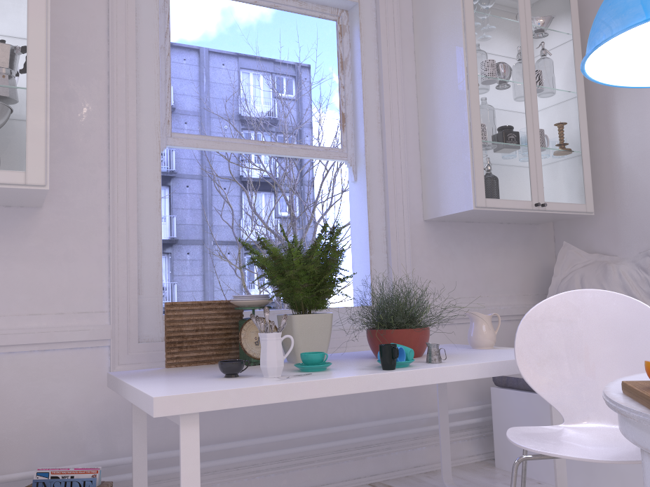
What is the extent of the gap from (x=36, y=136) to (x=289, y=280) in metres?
0.96

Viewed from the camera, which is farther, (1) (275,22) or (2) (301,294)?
(1) (275,22)

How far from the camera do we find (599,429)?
1.80 metres

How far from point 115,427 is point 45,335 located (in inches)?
17.6

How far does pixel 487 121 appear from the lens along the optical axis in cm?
296

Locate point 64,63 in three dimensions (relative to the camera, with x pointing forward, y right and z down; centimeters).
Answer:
(248, -103, -72)

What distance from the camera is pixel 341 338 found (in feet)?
9.61

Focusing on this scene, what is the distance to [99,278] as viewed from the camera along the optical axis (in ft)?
8.07

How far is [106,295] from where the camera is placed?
247 cm

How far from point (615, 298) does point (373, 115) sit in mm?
1678

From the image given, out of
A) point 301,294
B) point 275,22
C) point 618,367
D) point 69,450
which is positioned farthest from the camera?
point 275,22

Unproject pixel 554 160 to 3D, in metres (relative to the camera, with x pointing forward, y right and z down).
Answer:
(3.15, 1.17, -0.42)

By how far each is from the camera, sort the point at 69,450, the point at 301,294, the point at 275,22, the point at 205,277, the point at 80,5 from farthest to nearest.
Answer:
the point at 205,277, the point at 275,22, the point at 80,5, the point at 69,450, the point at 301,294

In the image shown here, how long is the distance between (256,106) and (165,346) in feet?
4.29

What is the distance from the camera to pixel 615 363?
184 cm

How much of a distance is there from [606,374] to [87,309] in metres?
1.86

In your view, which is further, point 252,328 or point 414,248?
point 414,248

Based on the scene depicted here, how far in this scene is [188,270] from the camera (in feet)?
19.7

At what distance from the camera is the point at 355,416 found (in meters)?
2.92

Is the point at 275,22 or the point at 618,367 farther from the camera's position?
the point at 275,22

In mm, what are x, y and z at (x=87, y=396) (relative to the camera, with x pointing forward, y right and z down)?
(2398, -909, 589)

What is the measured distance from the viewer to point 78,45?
2510 mm

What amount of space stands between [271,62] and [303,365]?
5.51 ft
